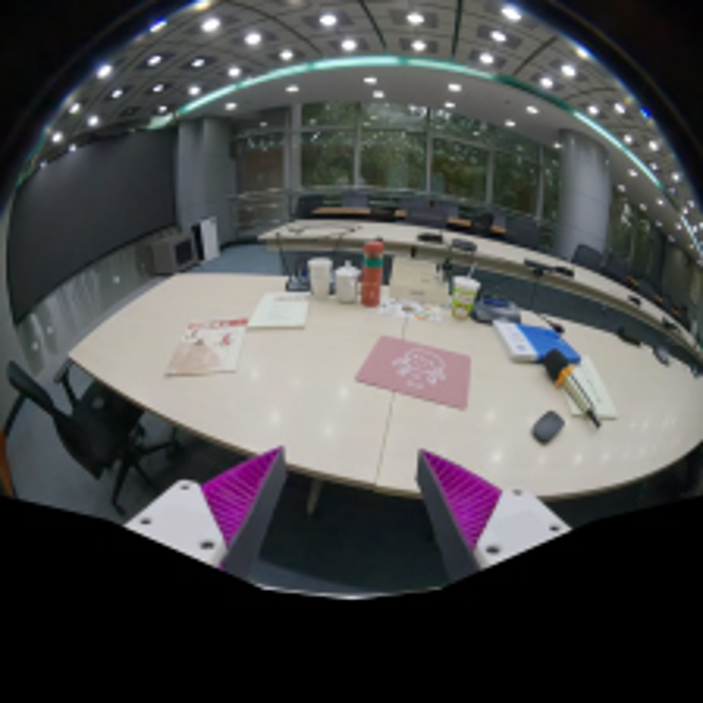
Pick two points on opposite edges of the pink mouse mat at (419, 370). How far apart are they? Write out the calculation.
Actual size ≈ 25.7 cm
Opposite edges: (367, 358), (468, 383)
Size in the image = sqrt((468 - 367)^2 + (383 - 358)^2) = 104 px
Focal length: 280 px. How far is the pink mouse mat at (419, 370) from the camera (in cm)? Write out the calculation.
Depth = focal length * actual size / size in the image = 280 * 25.7 / 104 = 69.2 cm
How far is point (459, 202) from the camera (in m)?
4.577
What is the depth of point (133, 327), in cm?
82.3
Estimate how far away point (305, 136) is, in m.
4.148
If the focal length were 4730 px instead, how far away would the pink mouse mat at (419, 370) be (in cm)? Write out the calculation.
Depth = focal length * actual size / size in the image = 4730 * 25.7 / 104 = 1168.9 cm
